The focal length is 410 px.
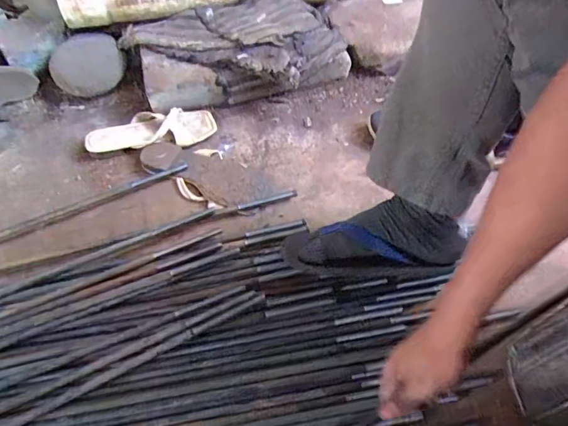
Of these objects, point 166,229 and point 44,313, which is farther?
point 166,229

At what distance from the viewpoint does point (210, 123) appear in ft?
2.711

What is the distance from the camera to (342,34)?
2.916ft

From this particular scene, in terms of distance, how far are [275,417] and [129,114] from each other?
27.14 inches

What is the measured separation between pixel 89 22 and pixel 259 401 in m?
0.880

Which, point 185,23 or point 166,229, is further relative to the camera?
point 185,23

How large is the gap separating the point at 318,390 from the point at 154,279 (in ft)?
0.909

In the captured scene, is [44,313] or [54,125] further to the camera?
[54,125]

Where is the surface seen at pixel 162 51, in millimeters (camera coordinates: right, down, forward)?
(-254, -338, 866)

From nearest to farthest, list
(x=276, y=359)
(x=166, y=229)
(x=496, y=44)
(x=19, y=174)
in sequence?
(x=496, y=44) → (x=276, y=359) → (x=166, y=229) → (x=19, y=174)

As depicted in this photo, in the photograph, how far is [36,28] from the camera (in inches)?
35.99

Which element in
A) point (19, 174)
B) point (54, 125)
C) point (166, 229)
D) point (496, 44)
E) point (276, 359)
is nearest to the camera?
point (496, 44)

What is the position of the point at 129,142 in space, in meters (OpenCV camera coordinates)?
(-0.301, -0.137, 0.808)

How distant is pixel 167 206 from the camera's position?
72.4 cm

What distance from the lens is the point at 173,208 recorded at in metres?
0.723

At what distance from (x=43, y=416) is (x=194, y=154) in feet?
1.542

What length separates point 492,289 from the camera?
35.6 centimetres

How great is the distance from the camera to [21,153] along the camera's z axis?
2.723ft

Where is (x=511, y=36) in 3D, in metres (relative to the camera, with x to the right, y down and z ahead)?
(0.197, -0.152, 0.359)

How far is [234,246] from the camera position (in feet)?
2.130

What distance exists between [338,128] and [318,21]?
0.270 metres

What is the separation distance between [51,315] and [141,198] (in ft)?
0.783

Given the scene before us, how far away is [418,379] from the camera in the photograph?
39.6cm
